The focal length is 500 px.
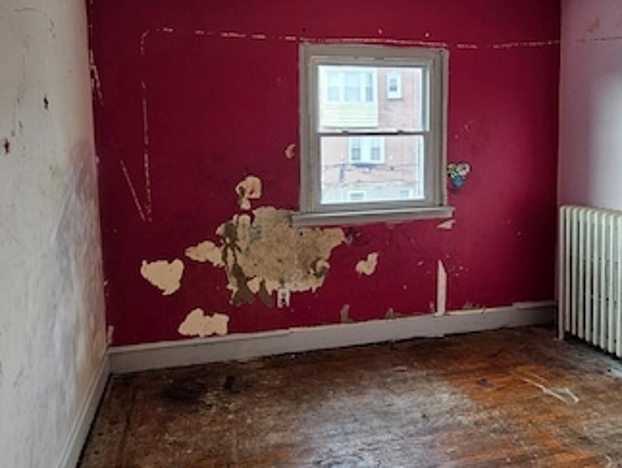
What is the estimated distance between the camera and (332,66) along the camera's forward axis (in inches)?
118

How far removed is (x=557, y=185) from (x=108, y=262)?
2979 mm

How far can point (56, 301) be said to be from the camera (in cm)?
198

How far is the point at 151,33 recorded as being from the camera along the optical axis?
106 inches

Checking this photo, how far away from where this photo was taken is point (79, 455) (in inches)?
87.5

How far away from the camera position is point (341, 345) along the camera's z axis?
328 centimetres

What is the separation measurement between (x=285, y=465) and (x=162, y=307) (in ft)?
4.05

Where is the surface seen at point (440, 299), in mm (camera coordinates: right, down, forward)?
(870, 417, 3417)

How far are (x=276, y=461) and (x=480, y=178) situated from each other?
217cm

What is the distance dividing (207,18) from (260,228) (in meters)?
1.26

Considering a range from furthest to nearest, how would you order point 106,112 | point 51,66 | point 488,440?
point 106,112
point 488,440
point 51,66

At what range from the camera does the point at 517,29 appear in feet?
10.5

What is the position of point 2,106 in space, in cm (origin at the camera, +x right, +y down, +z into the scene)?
(-90, -38, 143)

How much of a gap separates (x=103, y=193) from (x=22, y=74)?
4.12 feet

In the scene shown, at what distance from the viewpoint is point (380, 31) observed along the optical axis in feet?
9.78

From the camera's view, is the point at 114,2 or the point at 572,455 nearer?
the point at 572,455

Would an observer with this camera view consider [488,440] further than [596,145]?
No

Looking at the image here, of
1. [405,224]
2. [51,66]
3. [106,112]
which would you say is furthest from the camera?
[405,224]

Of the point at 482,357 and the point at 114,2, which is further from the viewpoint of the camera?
the point at 482,357

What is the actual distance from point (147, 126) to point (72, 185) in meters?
0.69

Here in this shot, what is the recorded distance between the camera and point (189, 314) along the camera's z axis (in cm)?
303

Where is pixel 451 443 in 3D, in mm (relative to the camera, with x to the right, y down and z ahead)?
(616, 898, 2286)

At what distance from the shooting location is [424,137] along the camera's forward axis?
3207 millimetres
